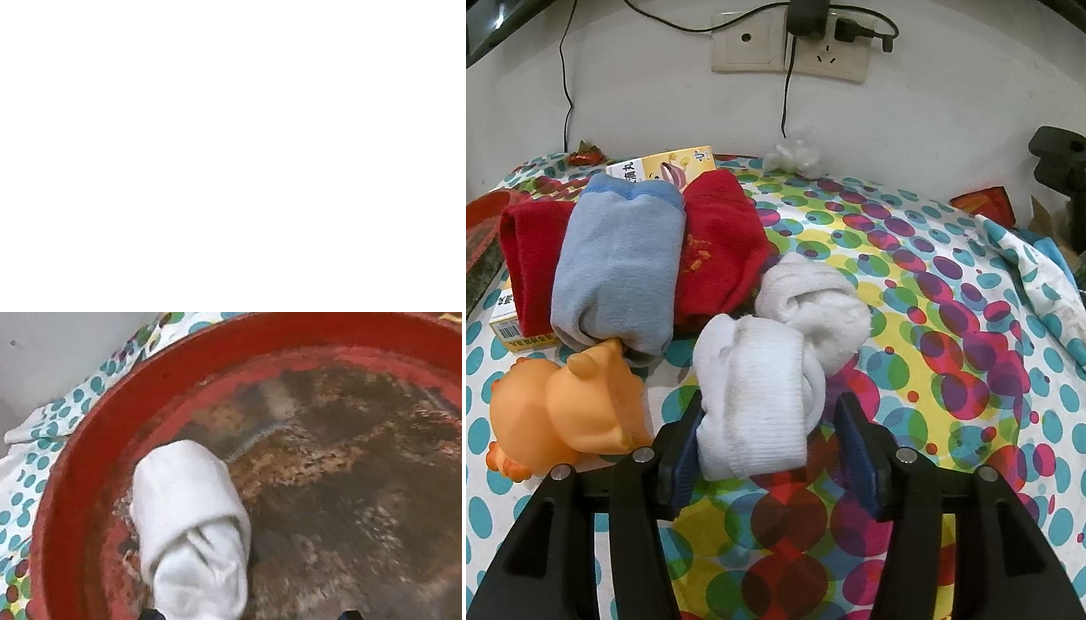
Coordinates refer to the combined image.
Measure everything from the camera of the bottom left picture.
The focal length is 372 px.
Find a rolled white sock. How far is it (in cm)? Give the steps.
Pixel: (193, 535)
Endpoints: (138, 549), (251, 527)
Apparent size = sqrt((251 - 138)^2 + (549 - 527)^2) = 115 px
Real size: about 4.9 cm
Depth = focal length * real size / apparent size = 372 * 4.9 / 115 = 15.9 cm
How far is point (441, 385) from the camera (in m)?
0.234
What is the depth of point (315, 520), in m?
0.197
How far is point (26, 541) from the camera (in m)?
0.372
